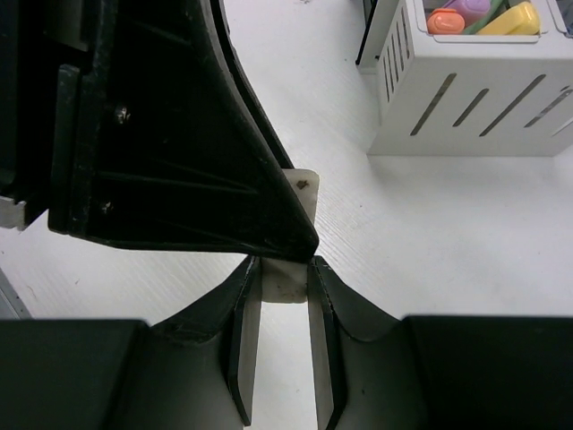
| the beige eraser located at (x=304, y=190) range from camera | 133 mm |
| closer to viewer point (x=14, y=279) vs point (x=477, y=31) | Point (x=477, y=31) |
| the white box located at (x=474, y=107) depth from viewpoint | 270 mm |
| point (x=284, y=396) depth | 264 mm |
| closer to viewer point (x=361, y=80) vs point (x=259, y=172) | Point (x=259, y=172) |
